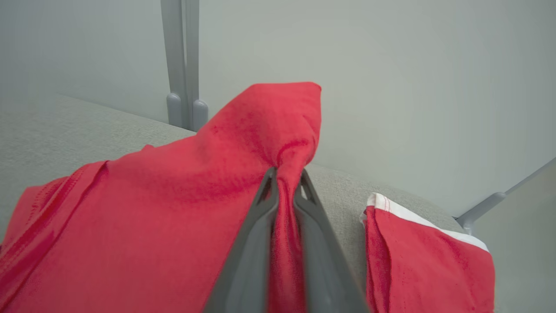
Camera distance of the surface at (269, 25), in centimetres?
Maybe 43.9 centimetres.

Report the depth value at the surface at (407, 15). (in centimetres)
The depth is 39.7 centimetres.

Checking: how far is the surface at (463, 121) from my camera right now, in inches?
It's about 20.6 inches away.

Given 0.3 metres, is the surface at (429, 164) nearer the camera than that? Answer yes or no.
No

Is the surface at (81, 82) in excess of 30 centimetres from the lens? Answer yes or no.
Yes

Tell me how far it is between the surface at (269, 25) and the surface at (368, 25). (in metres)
Approximately 0.198 metres.

